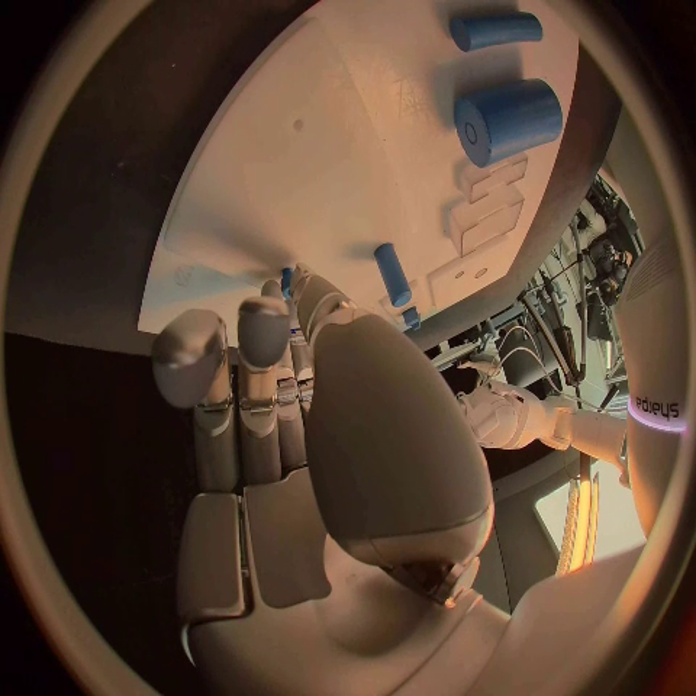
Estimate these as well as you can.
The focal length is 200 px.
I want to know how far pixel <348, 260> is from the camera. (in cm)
The camera is 15.5 centimetres from pixel <348, 260>.
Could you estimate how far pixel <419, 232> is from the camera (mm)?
Depth: 149 millimetres.
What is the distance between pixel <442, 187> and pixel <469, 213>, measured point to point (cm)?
I get 3.1 centimetres.
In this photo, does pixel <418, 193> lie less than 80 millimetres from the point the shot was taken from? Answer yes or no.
no
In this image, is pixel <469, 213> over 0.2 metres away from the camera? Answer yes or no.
no
